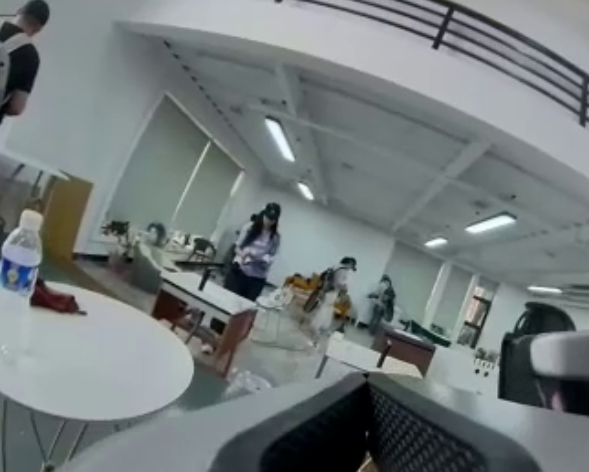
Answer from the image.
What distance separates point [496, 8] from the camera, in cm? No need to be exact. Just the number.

172

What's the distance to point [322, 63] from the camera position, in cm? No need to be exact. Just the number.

186

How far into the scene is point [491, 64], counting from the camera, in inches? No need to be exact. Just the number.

68

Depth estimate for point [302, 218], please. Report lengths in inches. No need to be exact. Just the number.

237

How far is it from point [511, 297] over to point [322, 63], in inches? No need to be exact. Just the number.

225

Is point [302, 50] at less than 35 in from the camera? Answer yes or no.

No

